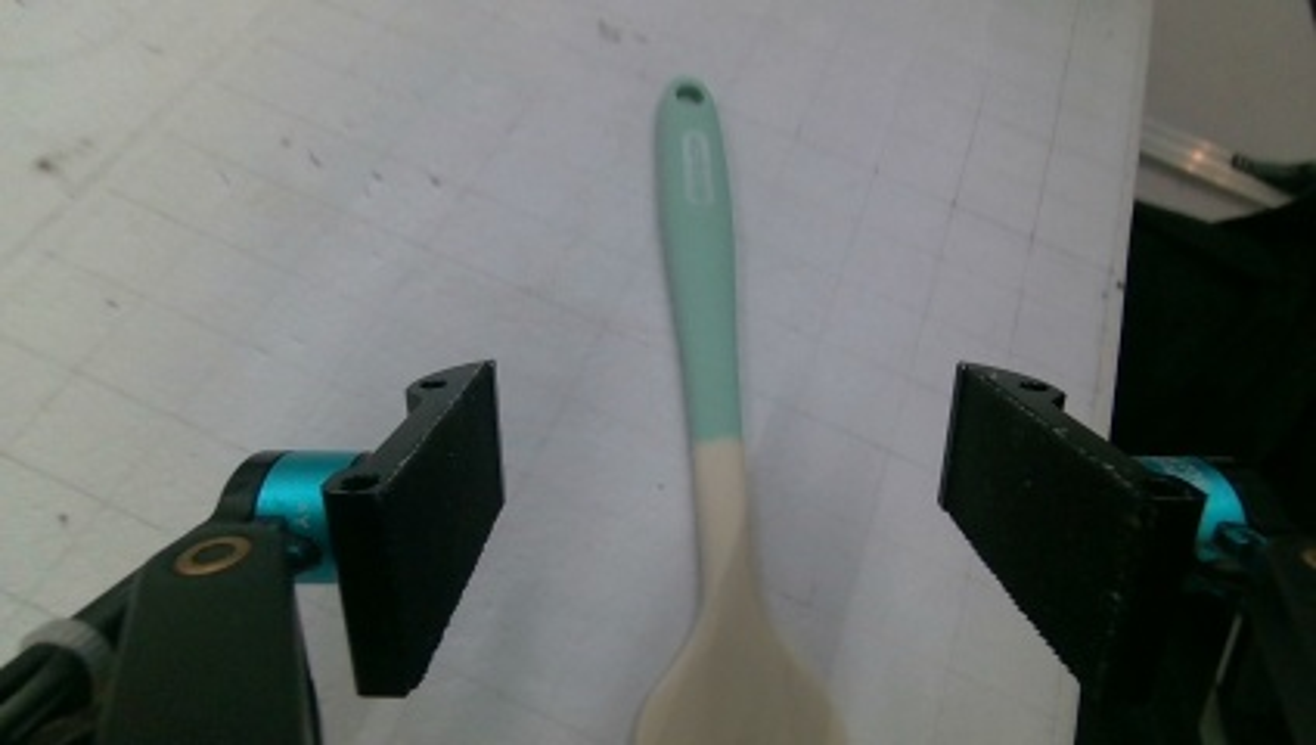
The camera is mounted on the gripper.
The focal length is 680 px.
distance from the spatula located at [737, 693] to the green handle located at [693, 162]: 13.0 cm.
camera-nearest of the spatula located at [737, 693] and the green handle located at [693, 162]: The spatula.
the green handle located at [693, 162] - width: 1.6 cm.
